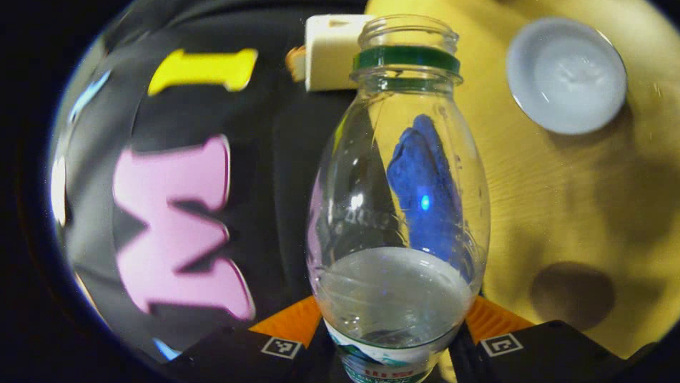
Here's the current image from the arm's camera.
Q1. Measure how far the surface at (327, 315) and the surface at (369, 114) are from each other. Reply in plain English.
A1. Best guess: 8.5 cm.

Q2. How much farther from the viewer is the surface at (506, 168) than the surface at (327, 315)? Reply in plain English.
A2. The gap is 7.0 cm.

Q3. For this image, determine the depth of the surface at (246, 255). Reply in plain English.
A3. 38.2 cm from the camera.

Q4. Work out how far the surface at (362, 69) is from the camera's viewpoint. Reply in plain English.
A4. Around 6.6 cm.

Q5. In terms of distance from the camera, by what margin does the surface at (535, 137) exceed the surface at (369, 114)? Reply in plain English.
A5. Looks like 4.8 cm.

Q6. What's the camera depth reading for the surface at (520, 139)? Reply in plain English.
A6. Around 12.8 cm.

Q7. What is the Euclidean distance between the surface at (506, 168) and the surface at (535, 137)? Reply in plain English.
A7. roughly 4.3 cm

